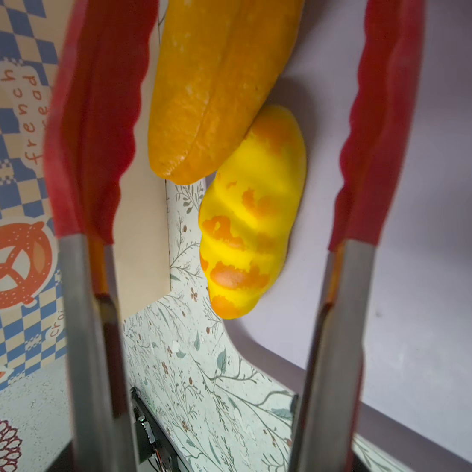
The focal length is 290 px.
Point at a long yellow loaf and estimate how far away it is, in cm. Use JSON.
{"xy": [227, 43], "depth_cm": 11.3}
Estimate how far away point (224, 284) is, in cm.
17.3
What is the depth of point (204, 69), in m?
0.12
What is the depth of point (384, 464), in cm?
15.3
